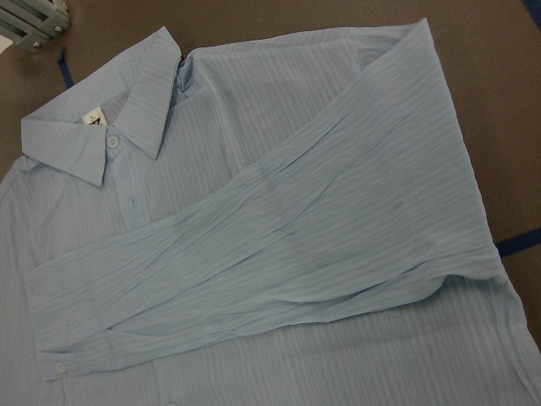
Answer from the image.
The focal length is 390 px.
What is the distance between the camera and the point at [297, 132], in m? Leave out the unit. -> 0.325
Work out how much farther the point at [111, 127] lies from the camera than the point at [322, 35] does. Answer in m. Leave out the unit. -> 0.070
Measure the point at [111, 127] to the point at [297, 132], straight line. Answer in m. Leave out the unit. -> 0.198
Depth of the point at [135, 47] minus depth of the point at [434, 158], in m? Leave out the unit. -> 0.118
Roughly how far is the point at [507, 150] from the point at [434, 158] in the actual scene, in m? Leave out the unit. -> 0.049
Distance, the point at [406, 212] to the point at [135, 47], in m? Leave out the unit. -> 0.308
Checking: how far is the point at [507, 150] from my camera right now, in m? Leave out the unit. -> 0.270
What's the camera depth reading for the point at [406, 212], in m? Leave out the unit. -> 0.286
